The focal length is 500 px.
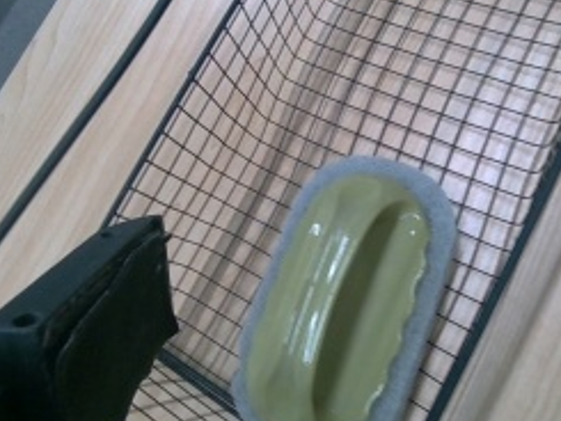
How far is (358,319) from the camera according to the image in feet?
0.66

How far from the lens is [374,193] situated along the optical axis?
0.656 feet

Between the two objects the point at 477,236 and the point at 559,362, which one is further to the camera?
the point at 477,236

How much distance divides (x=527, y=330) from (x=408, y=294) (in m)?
0.06

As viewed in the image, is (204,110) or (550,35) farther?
(204,110)

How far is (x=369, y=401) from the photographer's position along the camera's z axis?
7.89 inches

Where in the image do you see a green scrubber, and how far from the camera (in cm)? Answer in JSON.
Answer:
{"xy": [344, 312], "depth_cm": 19.6}

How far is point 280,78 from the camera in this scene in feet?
0.94

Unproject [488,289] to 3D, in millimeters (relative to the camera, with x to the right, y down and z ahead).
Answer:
(94, 36, 216)

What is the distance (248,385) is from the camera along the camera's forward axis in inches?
8.09

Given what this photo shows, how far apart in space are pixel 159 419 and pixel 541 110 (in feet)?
0.81

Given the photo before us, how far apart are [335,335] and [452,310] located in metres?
0.06

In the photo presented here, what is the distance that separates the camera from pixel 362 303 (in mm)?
201

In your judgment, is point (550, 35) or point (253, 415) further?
point (550, 35)

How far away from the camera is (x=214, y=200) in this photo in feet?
0.93

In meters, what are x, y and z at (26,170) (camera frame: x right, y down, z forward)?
(-0.168, -0.027, 0.349)

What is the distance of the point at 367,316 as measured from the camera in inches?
7.93

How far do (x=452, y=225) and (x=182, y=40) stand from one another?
213mm
